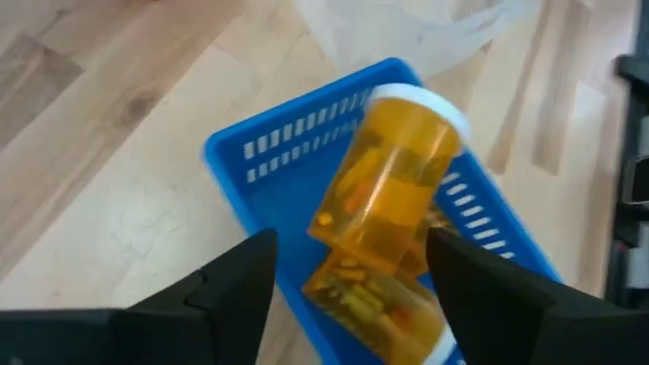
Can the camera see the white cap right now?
Yes.

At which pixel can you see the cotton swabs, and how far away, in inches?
Not in the image.

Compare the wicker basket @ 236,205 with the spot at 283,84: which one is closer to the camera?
No wicker basket visible.

